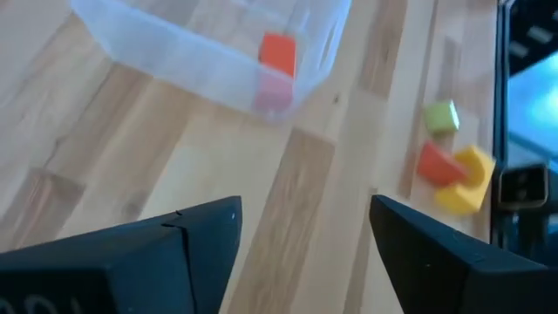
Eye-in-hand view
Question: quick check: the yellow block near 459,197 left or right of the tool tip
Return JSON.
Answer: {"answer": "right"}

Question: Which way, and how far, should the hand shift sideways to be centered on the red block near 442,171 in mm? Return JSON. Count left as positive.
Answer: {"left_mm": -145}

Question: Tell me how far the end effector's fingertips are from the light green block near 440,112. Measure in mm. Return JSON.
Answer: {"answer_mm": 267}

